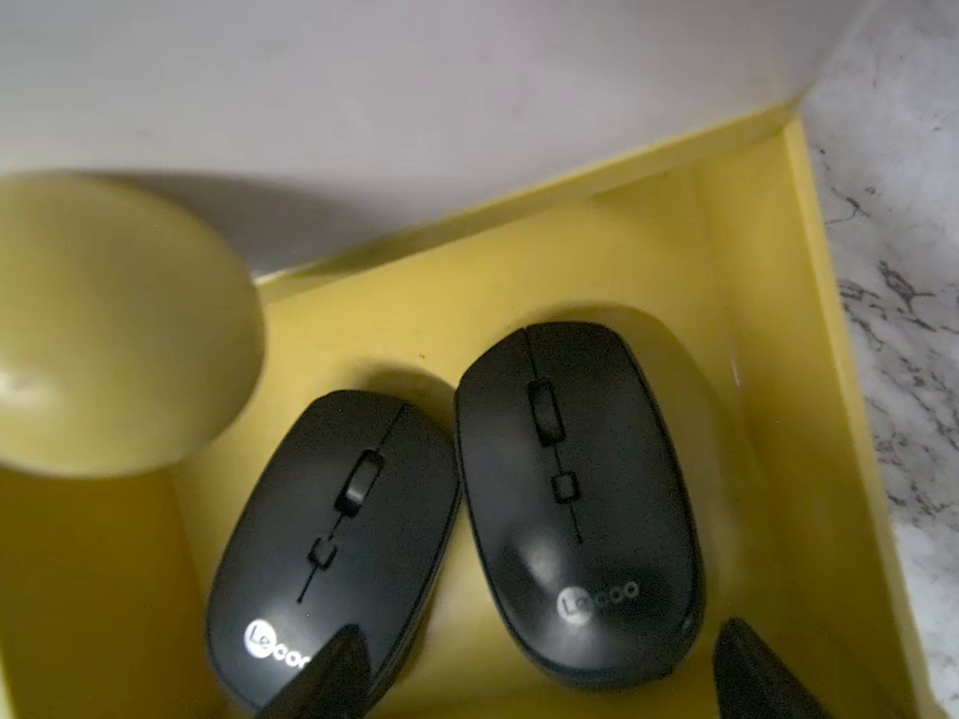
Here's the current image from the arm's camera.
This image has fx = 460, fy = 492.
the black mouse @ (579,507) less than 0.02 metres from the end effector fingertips no
